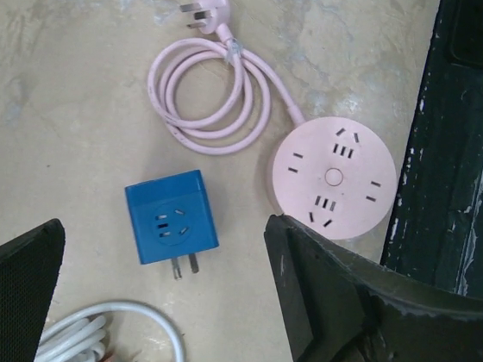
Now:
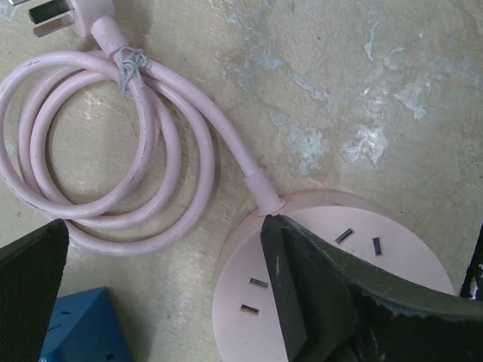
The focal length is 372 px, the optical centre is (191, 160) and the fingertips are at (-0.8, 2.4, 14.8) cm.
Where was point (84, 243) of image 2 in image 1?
[191, 145]
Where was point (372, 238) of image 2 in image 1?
[353, 133]
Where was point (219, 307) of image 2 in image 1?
[276, 169]
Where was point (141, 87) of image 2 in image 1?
[239, 58]
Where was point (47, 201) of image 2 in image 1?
[174, 117]
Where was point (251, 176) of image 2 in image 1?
[292, 107]
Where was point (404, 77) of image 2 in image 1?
[365, 69]
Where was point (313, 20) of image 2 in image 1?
[320, 39]
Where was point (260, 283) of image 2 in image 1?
[299, 156]
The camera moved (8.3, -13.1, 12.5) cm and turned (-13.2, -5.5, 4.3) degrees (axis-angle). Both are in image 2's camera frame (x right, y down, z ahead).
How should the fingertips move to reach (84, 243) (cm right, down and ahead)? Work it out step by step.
Match in image 1: (191, 145)
Lens distortion: small
With the camera's turn undone = (191, 145) rotated by (13.2, 5.5, -4.3) degrees = (223, 55)
Shift in y = 55 - 243 = -188 px
Pixels from centre = 55 - 160 = -105 px
Depth = (focal length * move down - pixels from centre * move ahead) / shift = (372 * (-13.1) - (-105) * 12.5) / (-188) = (-4873.2 - (-1312.5)) / (-188) = -3560.7 / (-188) = 18.9 cm
Right of the camera = (x - centre x) * depth / focal length = (84 - 191) * 18.9 / 372 = -5.4 cm
Down from the camera = (y - centre y) * depth / focal length = (243 - 160) * 18.9 / 372 = 4.2 cm
From the fingertips = (right, down, depth) - fingertips = (-5.4, 4.2, 18.9) - (-0.8, 2.4, 14.8) = (-4.6, 1.8, 4.1) cm
Is that point where the fingertips would close? no
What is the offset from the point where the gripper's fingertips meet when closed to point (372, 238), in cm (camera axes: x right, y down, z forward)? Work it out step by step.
Match in image 1: (353, 133)
Lens distortion: small
With the camera's turn undone = (353, 133) rotated by (13.2, 5.5, -4.3) degrees = (401, 25)
Shift in y = 25 - 238 = -213 px
Pixels from centre = 25 - 160 = -135 px
Depth = (focal length * move down - pixels from centre * move ahead) / shift = (372 * (-13.1) - (-135) * 12.5) / (-213) = (-4873.2 - (-1687.5)) / (-213) = -3185.7 / (-213) = 15.0 cm
Right of the camera = (x - centre x) * depth / focal length = (372 - 191) * 15.0 / 372 = 7.3 cm
Down from the camera = (y - centre y) * depth / focal length = (238 - 160) * 15.0 / 372 = 3.1 cm
From the fingertips = (right, down, depth) - fingertips = (7.3, 3.1, 15.0) - (-0.8, 2.4, 14.8) = (8.1, 0.7, 0.2) cm
Is that point where the fingertips would close? no
